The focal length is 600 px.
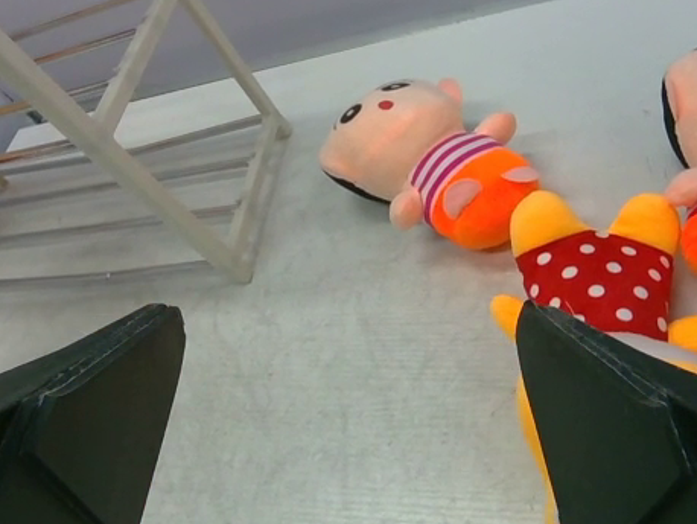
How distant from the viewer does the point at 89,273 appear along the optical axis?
600mm

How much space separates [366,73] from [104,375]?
22.12 inches

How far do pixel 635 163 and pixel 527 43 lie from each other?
18.0 cm

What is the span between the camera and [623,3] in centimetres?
52.9

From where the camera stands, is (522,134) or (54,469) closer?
(54,469)

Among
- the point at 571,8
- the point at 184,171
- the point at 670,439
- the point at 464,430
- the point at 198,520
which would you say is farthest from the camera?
the point at 184,171

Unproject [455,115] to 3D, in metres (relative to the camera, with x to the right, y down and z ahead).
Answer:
(0.081, -0.111, 0.447)

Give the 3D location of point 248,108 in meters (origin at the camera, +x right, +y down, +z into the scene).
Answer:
(-0.112, -0.173, 0.669)

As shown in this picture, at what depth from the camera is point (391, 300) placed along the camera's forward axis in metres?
0.46

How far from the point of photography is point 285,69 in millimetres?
685

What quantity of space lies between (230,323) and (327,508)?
0.596 ft

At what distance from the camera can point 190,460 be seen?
45.7cm

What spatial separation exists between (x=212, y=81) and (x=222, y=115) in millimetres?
103

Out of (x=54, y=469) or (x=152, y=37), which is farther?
(x=152, y=37)

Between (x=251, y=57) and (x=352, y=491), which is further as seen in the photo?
(x=251, y=57)

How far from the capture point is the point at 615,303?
32.4 cm

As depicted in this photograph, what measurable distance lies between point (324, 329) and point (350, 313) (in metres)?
0.02

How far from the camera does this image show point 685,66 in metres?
0.36

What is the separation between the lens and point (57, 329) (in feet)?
1.97

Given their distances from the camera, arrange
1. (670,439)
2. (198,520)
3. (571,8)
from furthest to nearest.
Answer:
1. (571,8)
2. (198,520)
3. (670,439)

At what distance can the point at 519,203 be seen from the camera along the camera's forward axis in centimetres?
37.0

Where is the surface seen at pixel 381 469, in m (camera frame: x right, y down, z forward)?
(0.021, 0.135, 0.395)

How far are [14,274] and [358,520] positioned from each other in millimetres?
510
